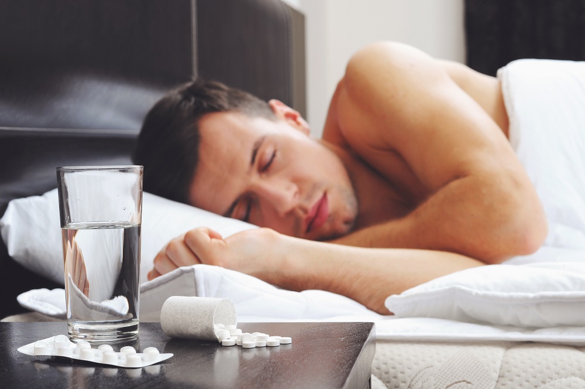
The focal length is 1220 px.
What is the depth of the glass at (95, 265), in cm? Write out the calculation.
Edges: (99, 166), (99, 342)
True size ≈ 14.5 cm
Apparent size = 342 − 166 = 176 px
Depth = focal length × true size / apparent size = 1220 × 14.5 / 176 = 100.5 cm
